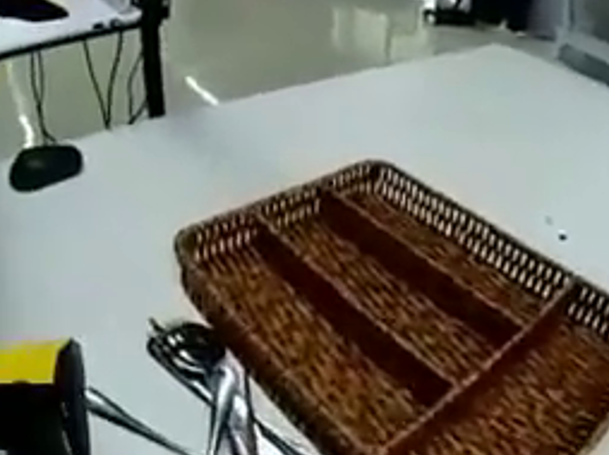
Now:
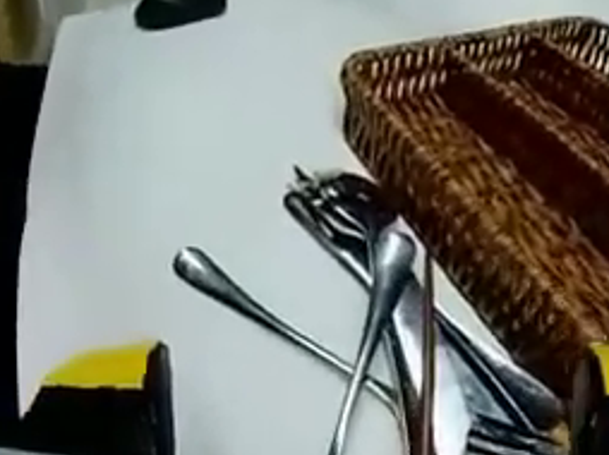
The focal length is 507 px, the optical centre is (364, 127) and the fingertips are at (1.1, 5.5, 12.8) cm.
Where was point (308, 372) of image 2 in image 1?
out of view
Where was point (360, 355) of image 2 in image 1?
[210, 450]
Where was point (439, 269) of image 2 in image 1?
[257, 387]
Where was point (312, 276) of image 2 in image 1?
[172, 400]
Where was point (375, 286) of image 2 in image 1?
[214, 403]
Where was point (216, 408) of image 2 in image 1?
out of view
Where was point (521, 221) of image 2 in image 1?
[315, 347]
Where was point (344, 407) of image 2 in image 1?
out of view
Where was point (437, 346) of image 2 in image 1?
[258, 440]
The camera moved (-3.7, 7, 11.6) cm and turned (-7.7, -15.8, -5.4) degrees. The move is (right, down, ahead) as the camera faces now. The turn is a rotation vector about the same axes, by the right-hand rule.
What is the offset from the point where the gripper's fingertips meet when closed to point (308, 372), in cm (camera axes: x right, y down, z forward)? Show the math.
Same point in image 1: out of view, so can't triangulate
Depth: about 20.3 cm
Right of the camera: about -2.5 cm
Down from the camera: about 10.8 cm
From the fingertips = (right, down, depth) - fingertips = (-2.5, 10.8, 20.3) - (1.1, 5.5, 12.8) = (-3.6, 5.3, 7.5) cm
Between the fingers? no
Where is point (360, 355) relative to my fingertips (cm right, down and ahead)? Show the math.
Same point in image 1: (210, 450)
Lens distortion: too large to triangulate
Depth: about 20.9 cm
Right of the camera: about -0.2 cm
Down from the camera: about 10.2 cm
From the fingertips = (right, down, depth) - fingertips = (-0.2, 10.2, 20.9) - (1.1, 5.5, 12.8) = (-1.3, 4.7, 8.1) cm
Between the fingers? no
